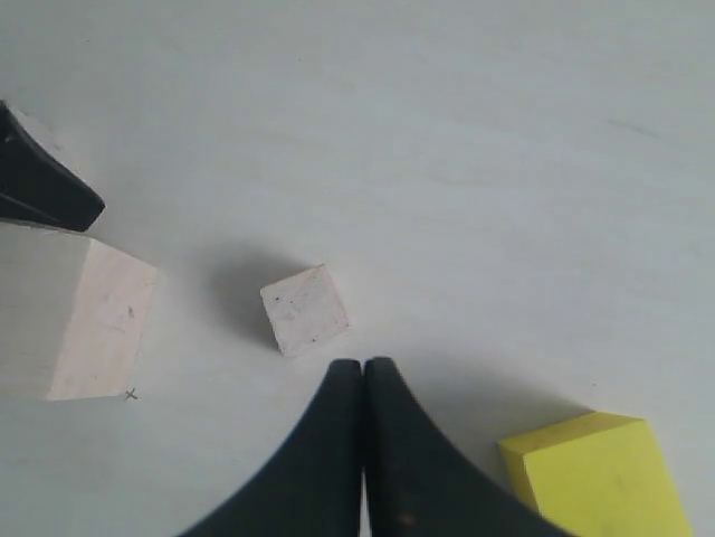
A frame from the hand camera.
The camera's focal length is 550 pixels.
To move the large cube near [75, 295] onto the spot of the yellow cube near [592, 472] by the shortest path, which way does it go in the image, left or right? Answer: right
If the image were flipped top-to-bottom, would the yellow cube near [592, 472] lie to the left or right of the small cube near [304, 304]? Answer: right
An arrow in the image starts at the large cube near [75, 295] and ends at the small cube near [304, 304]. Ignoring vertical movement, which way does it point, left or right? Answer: right
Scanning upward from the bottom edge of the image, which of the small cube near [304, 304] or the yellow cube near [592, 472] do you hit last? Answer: the small cube
